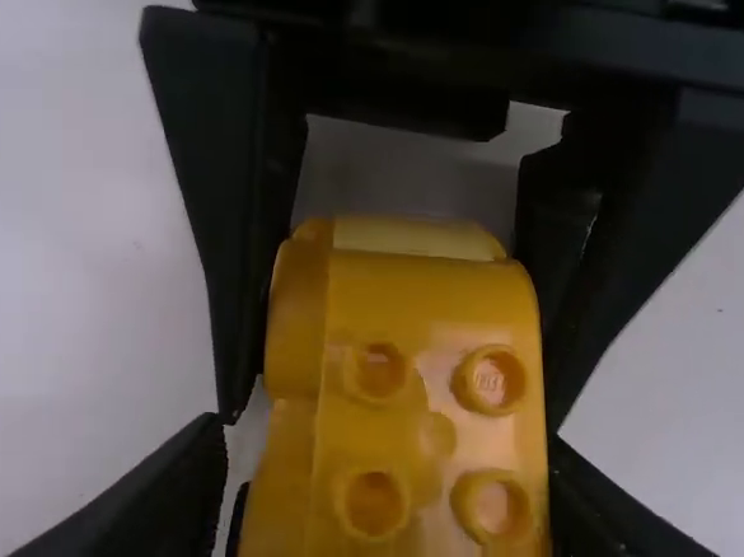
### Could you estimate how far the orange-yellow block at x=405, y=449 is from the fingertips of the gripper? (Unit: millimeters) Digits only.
27

